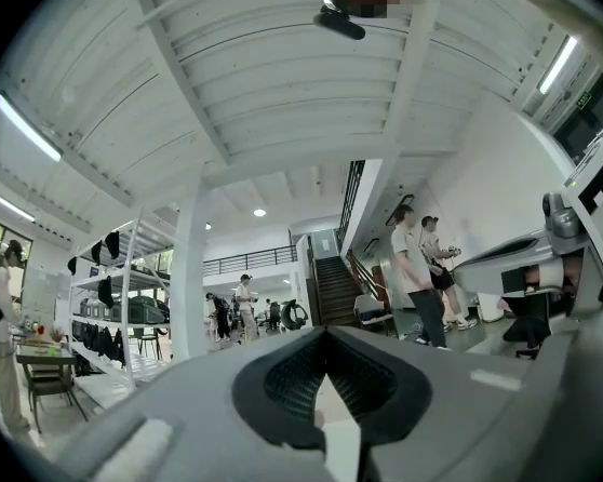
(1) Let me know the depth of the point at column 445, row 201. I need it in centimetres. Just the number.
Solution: 208.8
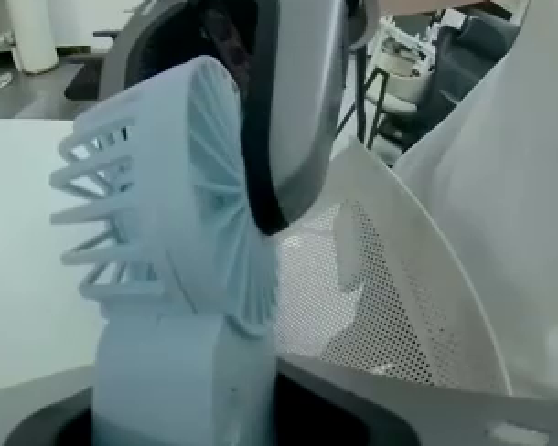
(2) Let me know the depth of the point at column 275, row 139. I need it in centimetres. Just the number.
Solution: 8.9
